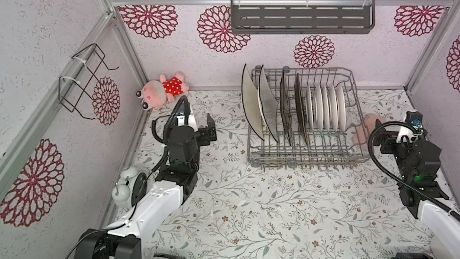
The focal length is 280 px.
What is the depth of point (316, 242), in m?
0.83
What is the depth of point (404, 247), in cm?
81.9
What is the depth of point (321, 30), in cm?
94.5
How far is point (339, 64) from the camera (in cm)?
119.8
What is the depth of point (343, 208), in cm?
89.8
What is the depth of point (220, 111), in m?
1.16
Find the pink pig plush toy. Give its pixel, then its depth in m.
(154, 94), 1.121 m
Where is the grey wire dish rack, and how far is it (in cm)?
(292, 123), 109.7 cm
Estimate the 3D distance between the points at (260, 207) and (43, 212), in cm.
58.1
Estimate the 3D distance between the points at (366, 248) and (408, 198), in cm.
27.8
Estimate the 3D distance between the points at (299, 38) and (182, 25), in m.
0.45
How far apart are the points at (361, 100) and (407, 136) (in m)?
0.50
